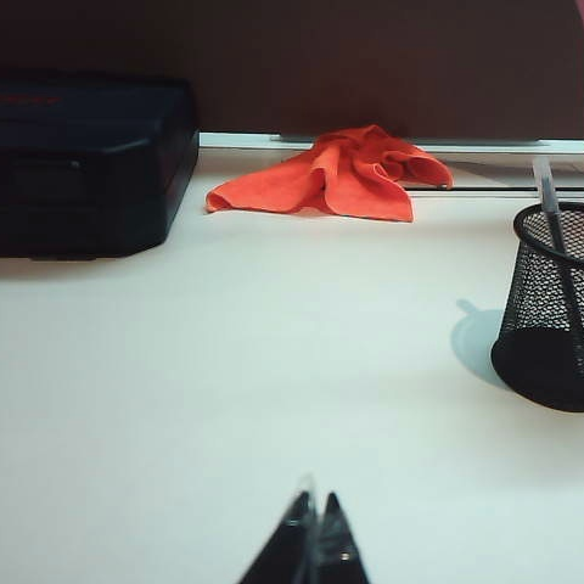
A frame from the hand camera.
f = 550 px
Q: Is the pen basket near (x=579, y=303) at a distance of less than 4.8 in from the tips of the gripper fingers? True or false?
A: false
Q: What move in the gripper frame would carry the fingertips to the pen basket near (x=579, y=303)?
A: right 4.8 in / down 2.8 in / forward 7.7 in
